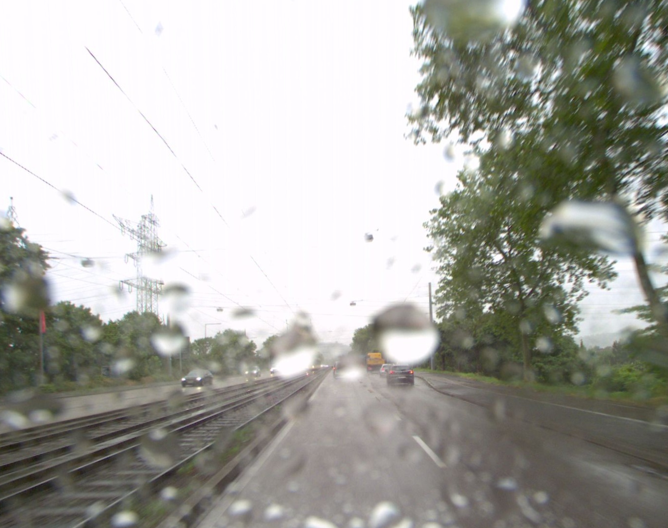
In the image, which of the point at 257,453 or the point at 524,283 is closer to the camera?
the point at 257,453

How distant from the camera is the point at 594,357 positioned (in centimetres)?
5484

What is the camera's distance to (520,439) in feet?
29.7

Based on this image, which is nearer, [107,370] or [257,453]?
[257,453]

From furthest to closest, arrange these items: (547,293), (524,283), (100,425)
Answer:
(524,283)
(547,293)
(100,425)

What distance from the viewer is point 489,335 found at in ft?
106

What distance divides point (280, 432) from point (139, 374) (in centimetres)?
4420

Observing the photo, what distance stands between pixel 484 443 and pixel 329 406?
32.1 feet

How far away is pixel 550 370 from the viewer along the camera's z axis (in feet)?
132

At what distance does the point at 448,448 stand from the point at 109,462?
5999 mm

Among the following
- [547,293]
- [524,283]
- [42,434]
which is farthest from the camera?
[524,283]

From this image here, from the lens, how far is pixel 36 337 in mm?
39199

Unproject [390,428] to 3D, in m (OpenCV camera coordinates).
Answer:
(1.39, 3.97, 11.18)

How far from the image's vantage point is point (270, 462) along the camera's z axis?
7259mm

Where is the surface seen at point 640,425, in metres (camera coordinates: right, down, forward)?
(6.36, 3.27, 9.31)

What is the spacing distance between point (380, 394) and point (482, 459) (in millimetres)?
18171

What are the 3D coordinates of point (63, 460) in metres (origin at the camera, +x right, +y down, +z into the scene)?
(-5.31, 3.78, 8.88)

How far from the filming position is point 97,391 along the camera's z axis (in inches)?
1583

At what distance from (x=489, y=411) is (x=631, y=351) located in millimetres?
27539

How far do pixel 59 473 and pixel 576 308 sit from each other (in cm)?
2442

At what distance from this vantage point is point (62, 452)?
33.5 ft

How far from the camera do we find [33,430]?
12.1 m

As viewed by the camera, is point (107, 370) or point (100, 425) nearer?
point (100, 425)
